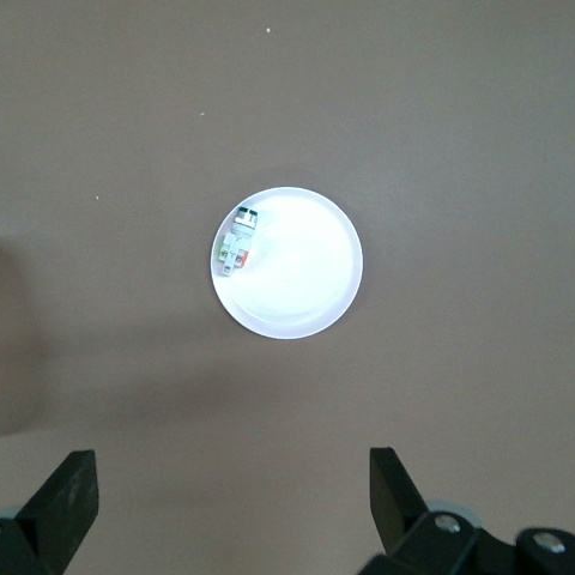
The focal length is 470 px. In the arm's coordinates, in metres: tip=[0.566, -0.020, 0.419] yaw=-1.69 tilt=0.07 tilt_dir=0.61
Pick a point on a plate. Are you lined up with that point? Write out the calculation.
Plate: at (298, 270)
Spot straight below the gripper: (268, 315)
Offset right in the image ~ 0.039 m
Offset up in the image ~ 0.056 m
Image right, in the arm's axes = (cos(yaw), sin(yaw)) = (cos(-1.69), sin(-1.69)) = (-0.119, -0.993)
Image up, in the arm's axes = (-sin(yaw), cos(yaw)) = (0.993, -0.119)
Move = offset right * image right + offset up * image up = 0.039 * (-0.119, -0.993) + 0.056 * (0.993, -0.119) = (0.051, -0.045) m
Target = tip + move = (0.566, -0.020) + (0.051, -0.045) = (0.617, -0.065) m
Distance to move = sqrt(0.051**2 + (-0.045)**2) = 0.068 m
Lined up (within 0.02 m)? 0.068 >= 0.02, so no
